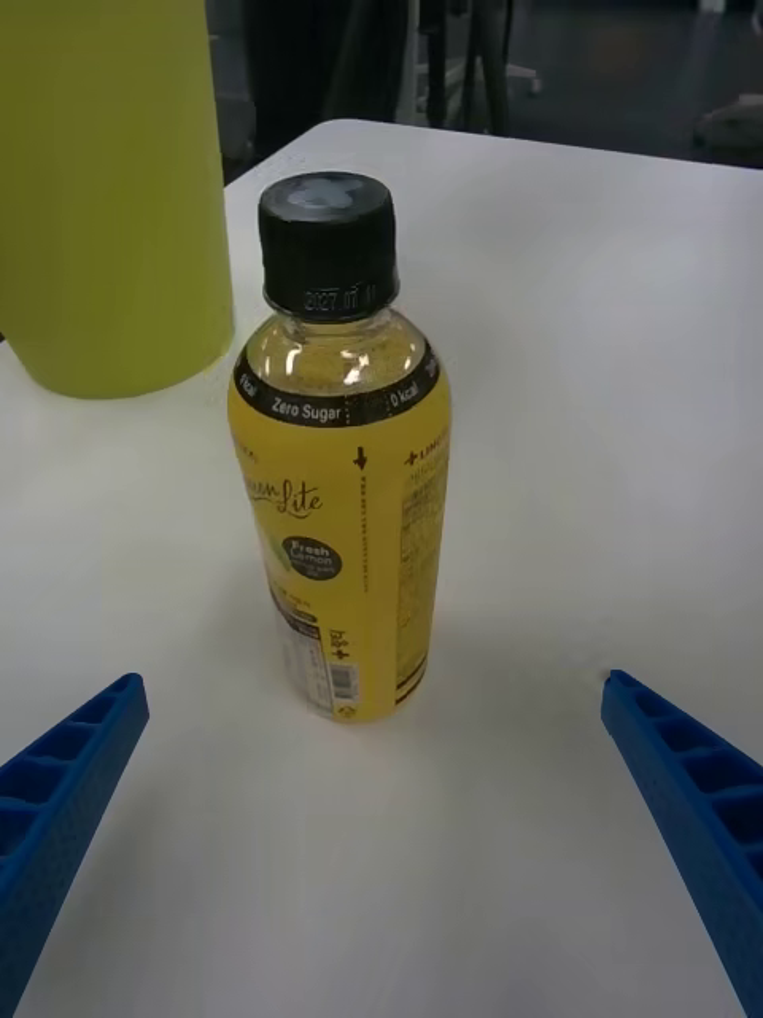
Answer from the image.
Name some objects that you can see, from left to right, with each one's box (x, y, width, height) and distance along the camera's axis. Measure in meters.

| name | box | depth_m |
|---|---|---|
| yellow-green container | [0, 0, 232, 398] | 0.359 |
| yellow bottle | [229, 172, 221, 549] | 0.148 |

